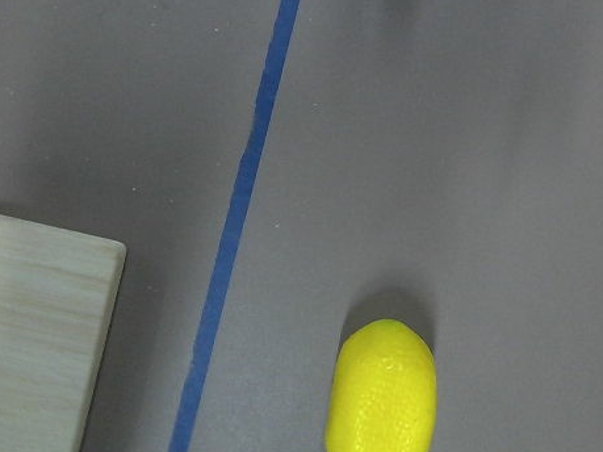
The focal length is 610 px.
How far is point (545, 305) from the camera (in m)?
0.34
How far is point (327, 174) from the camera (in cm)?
32.6
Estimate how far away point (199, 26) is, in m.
0.32
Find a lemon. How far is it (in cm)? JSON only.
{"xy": [382, 400], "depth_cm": 28.9}
